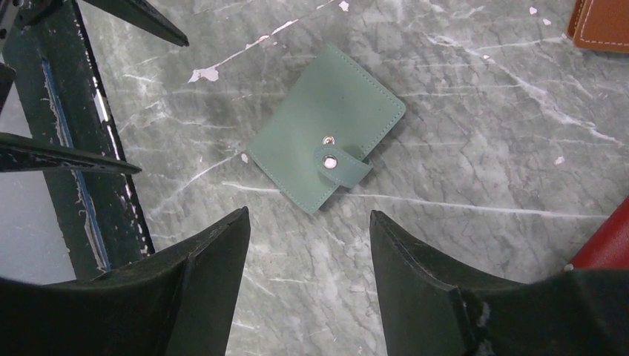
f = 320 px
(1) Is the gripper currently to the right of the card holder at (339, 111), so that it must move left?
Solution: No.
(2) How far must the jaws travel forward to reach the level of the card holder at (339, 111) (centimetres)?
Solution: 9.8 cm.
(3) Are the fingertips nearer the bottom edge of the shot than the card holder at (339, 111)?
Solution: Yes.
